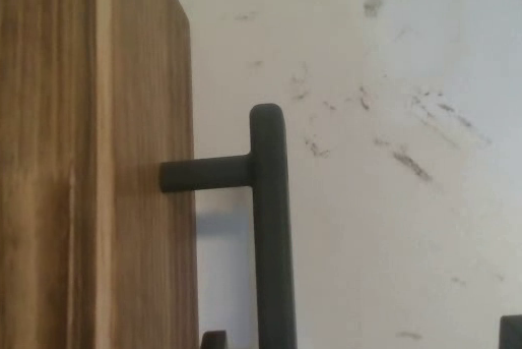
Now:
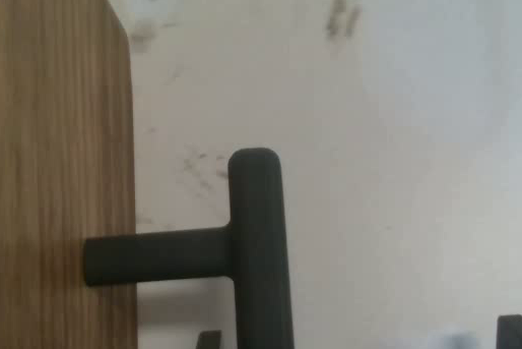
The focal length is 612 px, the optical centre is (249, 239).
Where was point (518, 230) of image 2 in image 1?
out of view
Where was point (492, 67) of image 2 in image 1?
out of view
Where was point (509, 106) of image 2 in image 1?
out of view
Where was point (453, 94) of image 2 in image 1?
out of view
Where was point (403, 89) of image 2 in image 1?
out of view
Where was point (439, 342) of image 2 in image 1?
out of view
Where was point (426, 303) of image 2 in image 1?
out of view
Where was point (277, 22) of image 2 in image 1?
out of view
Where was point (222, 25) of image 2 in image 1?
out of view
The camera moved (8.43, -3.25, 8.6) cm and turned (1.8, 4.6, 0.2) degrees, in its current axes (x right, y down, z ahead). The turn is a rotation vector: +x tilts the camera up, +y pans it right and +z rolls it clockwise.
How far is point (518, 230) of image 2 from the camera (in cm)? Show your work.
Match in image 1: out of view, so can't triangulate
Depth: about 22.2 cm
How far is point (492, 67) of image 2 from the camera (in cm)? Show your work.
Match in image 1: out of view, so can't triangulate
Depth: about 23.6 cm
